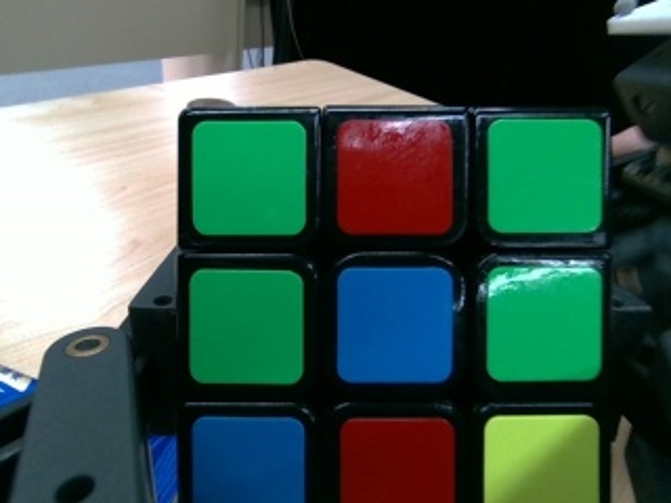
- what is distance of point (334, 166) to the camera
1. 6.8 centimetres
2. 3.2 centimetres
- 1.
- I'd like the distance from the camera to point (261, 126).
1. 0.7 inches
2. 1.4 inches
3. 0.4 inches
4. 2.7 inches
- 4.
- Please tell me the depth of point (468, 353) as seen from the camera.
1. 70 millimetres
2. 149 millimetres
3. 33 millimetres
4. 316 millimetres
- 1.
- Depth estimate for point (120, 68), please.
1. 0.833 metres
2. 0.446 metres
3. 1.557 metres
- 3.
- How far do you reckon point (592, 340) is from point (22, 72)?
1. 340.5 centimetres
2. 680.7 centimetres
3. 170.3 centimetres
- 3.
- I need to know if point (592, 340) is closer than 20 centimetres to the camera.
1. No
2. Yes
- 2.
